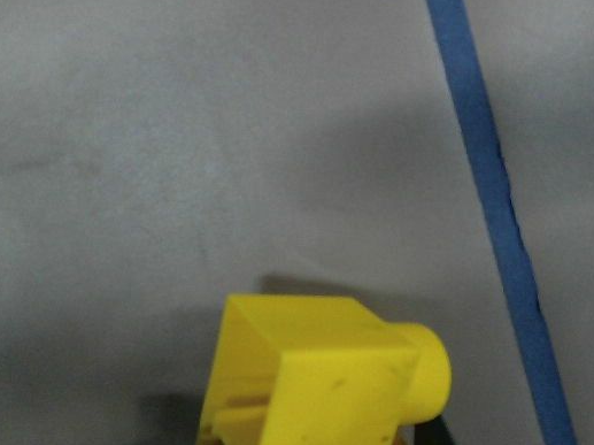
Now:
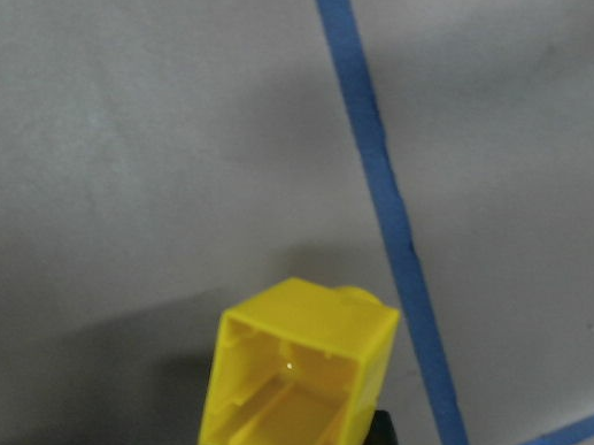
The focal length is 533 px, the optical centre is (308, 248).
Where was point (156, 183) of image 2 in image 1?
[268, 233]
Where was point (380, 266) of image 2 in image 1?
[502, 326]
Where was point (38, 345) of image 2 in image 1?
[141, 397]
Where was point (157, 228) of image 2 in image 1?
[267, 280]
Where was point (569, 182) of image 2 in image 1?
out of view
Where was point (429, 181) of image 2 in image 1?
[558, 234]
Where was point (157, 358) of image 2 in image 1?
hidden
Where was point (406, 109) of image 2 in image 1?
[534, 157]
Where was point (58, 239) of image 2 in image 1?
[167, 289]
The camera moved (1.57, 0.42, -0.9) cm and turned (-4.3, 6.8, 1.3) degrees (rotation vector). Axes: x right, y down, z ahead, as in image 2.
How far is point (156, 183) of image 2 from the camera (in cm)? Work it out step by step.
Match in image 1: (268, 233)
Lens distortion: small
Corrected for the turn = (268, 233) rotated by (4.3, -6.8, -1.3) degrees = (202, 194)
Parallax in x = 202 − 156 = 46 px
Pixels from centre = 202 − 308 = -106 px
Depth = (focal length × move right − pixels from centre × move ahead) / parallax = (533 × 1.57 − (-106) × (-0.9)) / 46 = (836.81 − 95.4) / 46 = 741.41 / 46 = 16.1 cm
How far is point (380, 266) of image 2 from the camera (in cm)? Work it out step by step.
Match in image 1: (502, 326)
Lens distortion: small
Corrected for the turn = (502, 326) rotated by (4.3, -6.8, -1.3) degrees = (433, 280)
Parallax in x = 433 − 380 = 53 px
Pixels from centre = 433 − 308 = 125 px
Depth = (focal length × move right − pixels from centre × move ahead) / parallax = (533 × 1.57 − 125 × (-0.9)) / 53 = (836.81 − (-112.5)) / 53 = 949.31 / 53 = 17.9 cm
